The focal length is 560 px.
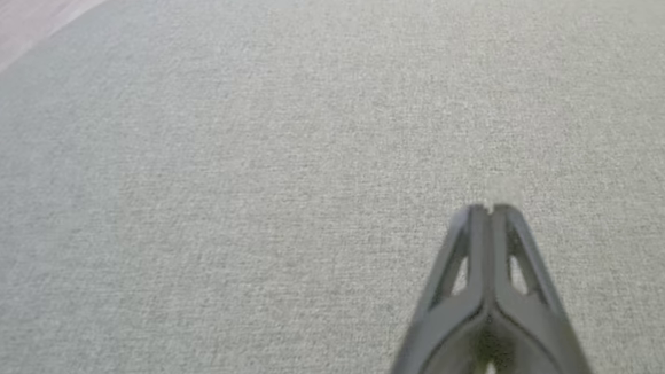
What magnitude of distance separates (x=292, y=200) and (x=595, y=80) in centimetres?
18.1

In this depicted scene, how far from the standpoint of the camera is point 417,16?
38.9 centimetres

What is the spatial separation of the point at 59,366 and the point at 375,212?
12.1cm

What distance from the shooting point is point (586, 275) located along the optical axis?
0.20 meters

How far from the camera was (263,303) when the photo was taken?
0.721 ft

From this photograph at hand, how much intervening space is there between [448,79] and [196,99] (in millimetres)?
138

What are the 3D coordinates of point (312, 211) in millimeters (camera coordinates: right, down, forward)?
(-7, 10, 249)

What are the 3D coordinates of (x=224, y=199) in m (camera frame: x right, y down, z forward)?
(-0.045, 0.005, 0.263)

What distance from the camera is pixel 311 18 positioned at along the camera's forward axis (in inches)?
15.76

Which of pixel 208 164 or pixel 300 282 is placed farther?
pixel 208 164

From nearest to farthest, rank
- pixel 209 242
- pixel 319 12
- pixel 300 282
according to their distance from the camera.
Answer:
1. pixel 300 282
2. pixel 209 242
3. pixel 319 12

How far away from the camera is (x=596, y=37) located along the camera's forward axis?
33.8 centimetres

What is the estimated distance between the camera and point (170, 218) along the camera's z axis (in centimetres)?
26.0

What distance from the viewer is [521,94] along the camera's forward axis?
11.53 inches

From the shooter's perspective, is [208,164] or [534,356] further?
[208,164]

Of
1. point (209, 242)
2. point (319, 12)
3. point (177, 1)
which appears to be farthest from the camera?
point (177, 1)

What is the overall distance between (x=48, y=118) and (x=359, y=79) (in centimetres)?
16.3

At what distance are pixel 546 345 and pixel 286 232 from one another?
0.18 meters

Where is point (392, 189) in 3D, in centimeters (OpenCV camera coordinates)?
(2.7, 0.1, 25.1)

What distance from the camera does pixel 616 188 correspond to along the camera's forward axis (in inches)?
9.14

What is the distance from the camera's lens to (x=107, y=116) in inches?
13.04

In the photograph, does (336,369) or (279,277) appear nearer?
(336,369)

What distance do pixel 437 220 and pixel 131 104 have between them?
18.8 centimetres
